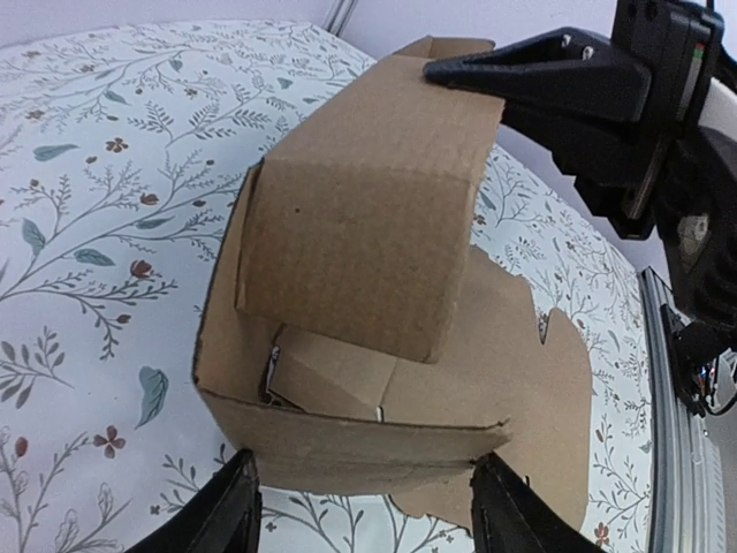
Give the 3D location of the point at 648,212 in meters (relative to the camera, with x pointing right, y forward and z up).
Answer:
(0.115, 0.130, 0.023)

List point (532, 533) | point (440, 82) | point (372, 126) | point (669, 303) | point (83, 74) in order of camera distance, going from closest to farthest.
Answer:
1. point (532, 533)
2. point (372, 126)
3. point (440, 82)
4. point (83, 74)
5. point (669, 303)

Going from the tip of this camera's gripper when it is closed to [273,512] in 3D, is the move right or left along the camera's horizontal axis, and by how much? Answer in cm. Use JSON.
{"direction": "left", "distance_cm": 3.7}

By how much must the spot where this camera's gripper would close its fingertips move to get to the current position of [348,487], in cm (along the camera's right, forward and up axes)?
(-0.6, 1.9, -1.6)

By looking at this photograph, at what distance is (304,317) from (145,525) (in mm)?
106

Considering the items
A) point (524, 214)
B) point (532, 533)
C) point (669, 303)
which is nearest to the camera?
point (532, 533)

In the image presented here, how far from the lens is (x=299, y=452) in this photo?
86mm

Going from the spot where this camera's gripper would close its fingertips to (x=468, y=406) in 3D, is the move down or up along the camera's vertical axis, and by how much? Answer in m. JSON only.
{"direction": "down", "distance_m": 0.025}

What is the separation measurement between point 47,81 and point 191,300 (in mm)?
257

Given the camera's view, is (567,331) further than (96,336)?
Yes

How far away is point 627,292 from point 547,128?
1.444ft

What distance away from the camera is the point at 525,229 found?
1.319 ft

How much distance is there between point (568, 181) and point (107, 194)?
24.17 inches

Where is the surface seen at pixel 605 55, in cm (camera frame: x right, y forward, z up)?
(8.1, 10.2, 7.3)

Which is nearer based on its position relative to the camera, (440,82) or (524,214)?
(440,82)

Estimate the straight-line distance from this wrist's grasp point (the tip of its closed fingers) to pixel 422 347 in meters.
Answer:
0.038

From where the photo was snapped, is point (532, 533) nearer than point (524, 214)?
Yes

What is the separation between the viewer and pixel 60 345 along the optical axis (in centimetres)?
13.3

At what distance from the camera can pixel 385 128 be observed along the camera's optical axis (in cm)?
10.2

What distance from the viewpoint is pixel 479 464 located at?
0.089m

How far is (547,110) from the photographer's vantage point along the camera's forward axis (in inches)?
4.61

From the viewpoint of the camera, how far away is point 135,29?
34.4 centimetres

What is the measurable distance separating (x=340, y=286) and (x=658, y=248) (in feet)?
2.304

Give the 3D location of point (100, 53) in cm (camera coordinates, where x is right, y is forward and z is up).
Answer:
(-26.0, 28.5, 21.3)

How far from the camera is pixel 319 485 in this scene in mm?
111

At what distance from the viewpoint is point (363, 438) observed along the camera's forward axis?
77 mm

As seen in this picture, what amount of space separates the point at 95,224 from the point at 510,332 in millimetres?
278
